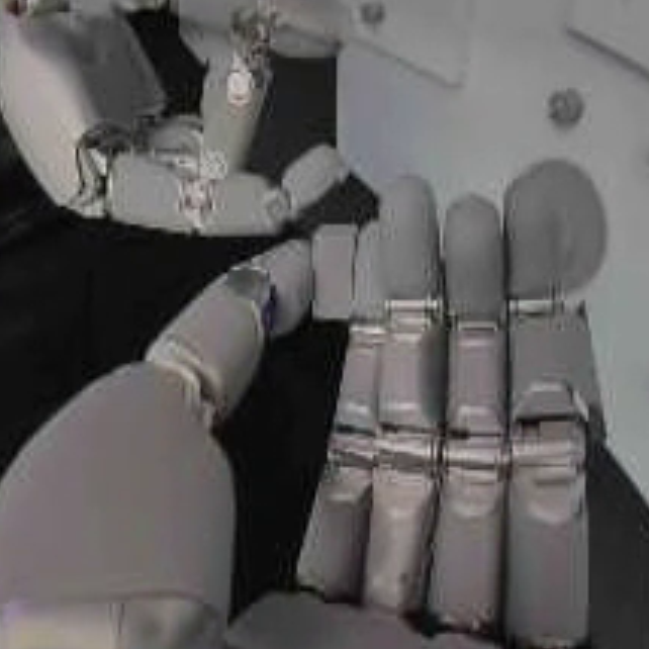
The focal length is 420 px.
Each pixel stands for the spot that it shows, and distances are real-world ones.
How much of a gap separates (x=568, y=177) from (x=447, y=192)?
11.0 cm

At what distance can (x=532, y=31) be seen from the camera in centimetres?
18.9

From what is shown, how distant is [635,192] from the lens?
16.9cm

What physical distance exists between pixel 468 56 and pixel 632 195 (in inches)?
4.66

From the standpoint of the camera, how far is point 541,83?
0.197 meters

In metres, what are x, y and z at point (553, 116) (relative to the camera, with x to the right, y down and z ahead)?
(0.113, -0.082, 0.181)

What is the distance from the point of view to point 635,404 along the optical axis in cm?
19.8

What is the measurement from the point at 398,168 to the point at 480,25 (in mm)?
133

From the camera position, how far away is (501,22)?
0.664 feet

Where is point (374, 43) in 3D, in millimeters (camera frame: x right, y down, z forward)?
(40, -169, 290)

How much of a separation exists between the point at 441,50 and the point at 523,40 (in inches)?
2.37

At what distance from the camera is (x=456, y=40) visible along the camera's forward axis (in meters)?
0.230

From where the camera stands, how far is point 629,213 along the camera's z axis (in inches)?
6.89

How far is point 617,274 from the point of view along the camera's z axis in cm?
19.1

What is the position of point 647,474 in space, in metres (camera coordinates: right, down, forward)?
(0.192, 0.066, 0.197)

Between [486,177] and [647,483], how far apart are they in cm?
18.2

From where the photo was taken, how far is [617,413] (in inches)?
8.34
